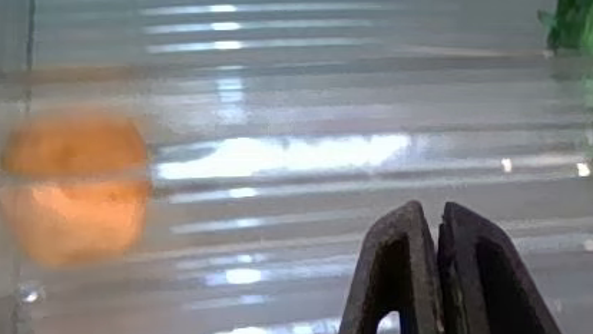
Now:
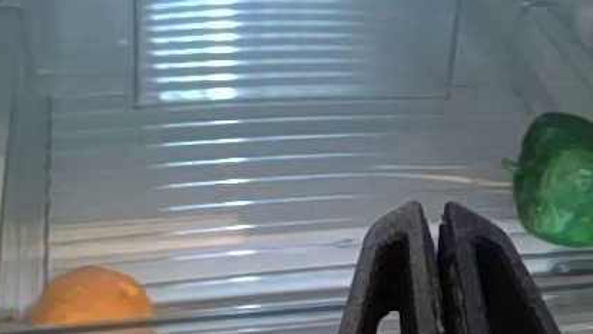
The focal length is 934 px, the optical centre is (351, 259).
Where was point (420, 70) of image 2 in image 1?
out of view
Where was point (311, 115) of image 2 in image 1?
out of view
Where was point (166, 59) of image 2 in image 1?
out of view
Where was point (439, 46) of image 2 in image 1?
out of view
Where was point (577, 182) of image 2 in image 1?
out of view
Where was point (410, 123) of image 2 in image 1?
out of view
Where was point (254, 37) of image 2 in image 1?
out of view
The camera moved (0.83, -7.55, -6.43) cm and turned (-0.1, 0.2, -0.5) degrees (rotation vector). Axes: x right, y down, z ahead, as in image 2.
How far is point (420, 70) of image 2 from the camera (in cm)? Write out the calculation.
Match in image 1: out of view, so can't triangulate
Depth: about 72.5 cm
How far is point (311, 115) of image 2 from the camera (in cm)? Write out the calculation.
Match in image 1: out of view, so can't triangulate
Depth: about 69.0 cm
